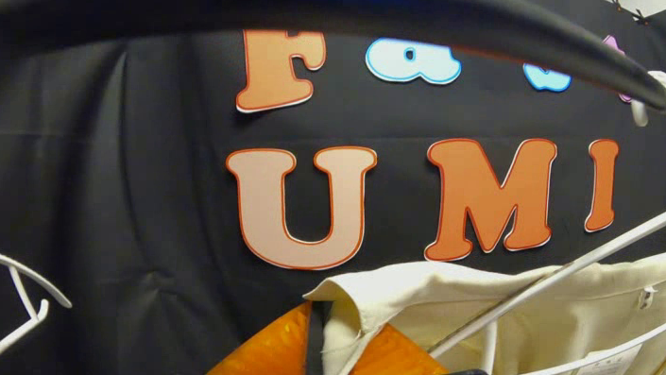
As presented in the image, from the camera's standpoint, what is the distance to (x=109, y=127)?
0.533 metres

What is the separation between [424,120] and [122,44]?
0.799 meters

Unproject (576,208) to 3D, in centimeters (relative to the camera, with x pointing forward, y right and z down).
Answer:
(65.0, 68.8, 8.6)

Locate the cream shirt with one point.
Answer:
(573, 318)

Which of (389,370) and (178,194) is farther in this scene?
(178,194)

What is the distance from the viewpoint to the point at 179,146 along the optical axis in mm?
649

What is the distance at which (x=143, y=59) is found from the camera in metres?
0.604

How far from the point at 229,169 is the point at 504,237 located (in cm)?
68.3

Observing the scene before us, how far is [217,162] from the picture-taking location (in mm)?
661

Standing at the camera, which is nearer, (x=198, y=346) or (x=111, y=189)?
(x=111, y=189)

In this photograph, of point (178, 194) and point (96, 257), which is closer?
point (96, 257)

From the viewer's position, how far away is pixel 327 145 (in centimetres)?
63.9

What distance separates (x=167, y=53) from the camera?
0.625 meters

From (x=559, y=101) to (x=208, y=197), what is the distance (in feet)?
3.148

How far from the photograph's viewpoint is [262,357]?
9.1cm

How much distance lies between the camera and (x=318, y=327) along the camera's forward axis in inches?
4.56

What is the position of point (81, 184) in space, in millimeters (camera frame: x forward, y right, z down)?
(457, -507, 8)

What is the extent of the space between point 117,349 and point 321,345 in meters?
0.669
